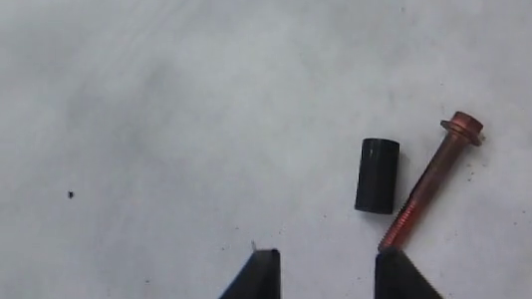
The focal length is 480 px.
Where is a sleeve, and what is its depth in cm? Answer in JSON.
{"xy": [378, 175], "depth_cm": 22.4}
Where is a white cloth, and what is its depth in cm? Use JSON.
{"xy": [149, 67], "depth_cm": 27.5}
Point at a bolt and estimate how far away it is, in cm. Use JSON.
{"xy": [430, 179], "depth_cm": 22.3}
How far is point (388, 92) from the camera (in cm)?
24.4
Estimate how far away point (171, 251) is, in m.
0.251
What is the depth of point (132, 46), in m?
0.280
